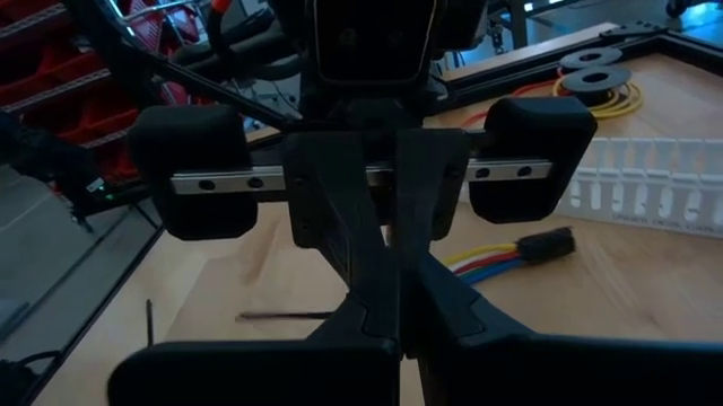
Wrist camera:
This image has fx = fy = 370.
I want the depth gap: how far behind point column 574, row 104 is point column 547, row 73? Use a full sentence.
Answer: The depth of point column 547, row 73 exceeds that of point column 574, row 104 by 34.9 cm.
Along the viewing direction, how far away is point column 35, row 367? Use a full sentence.
Answer: The camera sees point column 35, row 367 at a depth of 35.8 cm.
Which of point column 670, row 164 and point column 364, row 238 is the camera farther from? Use a full sentence.
Answer: For point column 670, row 164 versus point column 364, row 238, the deeper object is point column 670, row 164.
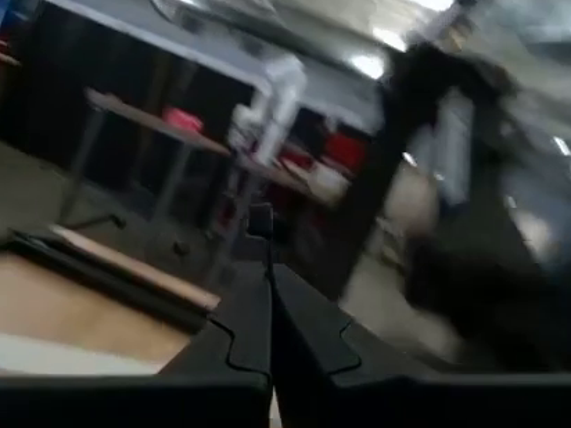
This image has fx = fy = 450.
I want the depth gap: how far behind point column 2, row 360 is point column 284, row 168? Use a full sentence.
Answer: The depth of point column 284, row 168 exceeds that of point column 2, row 360 by 233.6 cm.
Along the viewing direction, how far away is point column 331, row 18? Use a full sentence.
Answer: The camera sees point column 331, row 18 at a depth of 386.1 cm.
Which of point column 358, row 374 and point column 68, row 100 is the camera farther from? Use a full sentence.
Answer: For point column 358, row 374 versus point column 68, row 100, the deeper object is point column 68, row 100.
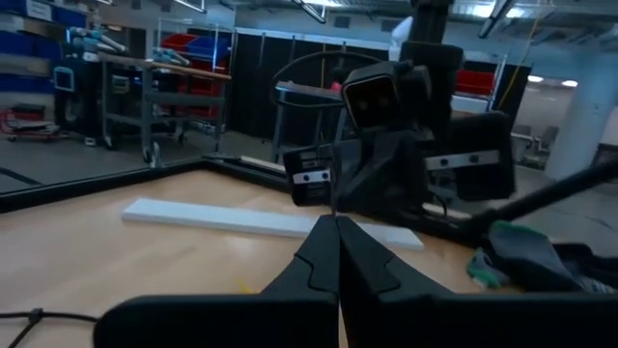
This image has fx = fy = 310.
I want the depth gap: how far behind point column 229, row 233 is point column 58, row 24? Use a full sentence.
Answer: The depth of point column 58, row 24 exceeds that of point column 229, row 233 by 379.7 cm.
Along the viewing direction, how far away is point column 20, row 159? Use a full sentence.
Answer: The camera sees point column 20, row 159 at a depth of 253.9 cm.
Which of point column 106, row 93 and point column 602, row 117 is the camera farther from? Use a full sentence.
Answer: For point column 106, row 93 versus point column 602, row 117, the deeper object is point column 602, row 117.
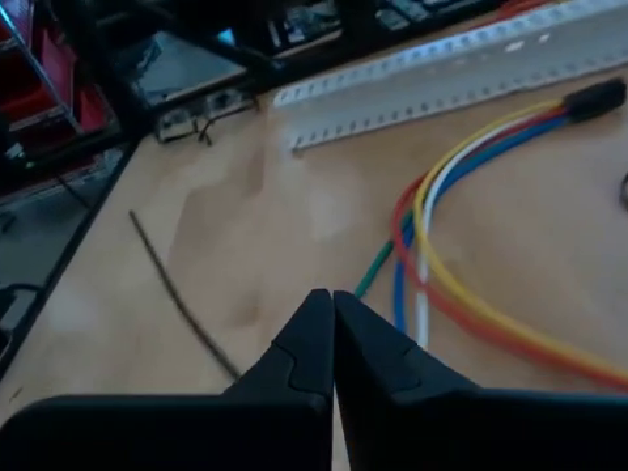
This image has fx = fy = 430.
I want the depth gap: how far behind point column 170, row 364 is point column 140, row 185? Use a full sentence.
Answer: The depth of point column 140, row 185 exceeds that of point column 170, row 364 by 21.9 cm.
Along the viewing direction, how far away is point column 505, row 147? Use a full sentence.
Answer: The camera sees point column 505, row 147 at a depth of 32.1 cm.
Which of point column 452, row 63 and point column 318, row 369 is the camera farther from? Use a full sentence.
Answer: For point column 452, row 63 versus point column 318, row 369, the deeper object is point column 452, row 63.
